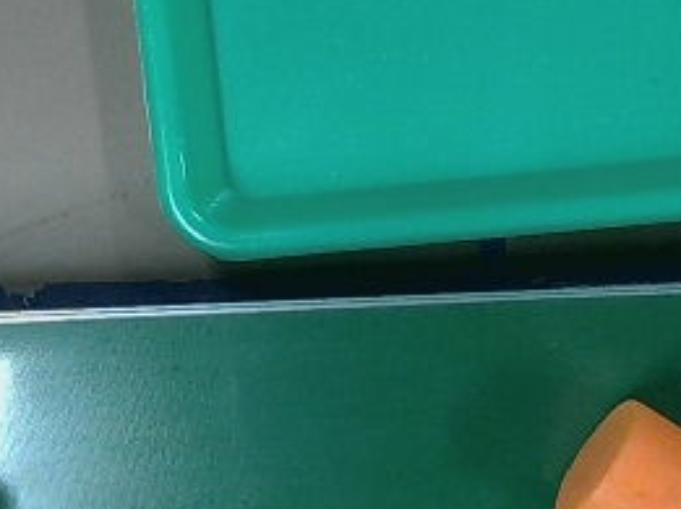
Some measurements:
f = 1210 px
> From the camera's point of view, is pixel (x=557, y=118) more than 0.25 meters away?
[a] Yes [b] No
[a] Yes
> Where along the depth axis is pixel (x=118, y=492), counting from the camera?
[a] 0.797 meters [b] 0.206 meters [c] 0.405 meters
[c] 0.405 meters
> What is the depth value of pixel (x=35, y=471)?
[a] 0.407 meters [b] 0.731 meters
[a] 0.407 meters
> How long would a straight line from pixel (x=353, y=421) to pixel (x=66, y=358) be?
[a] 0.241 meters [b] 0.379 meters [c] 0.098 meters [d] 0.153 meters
[c] 0.098 meters
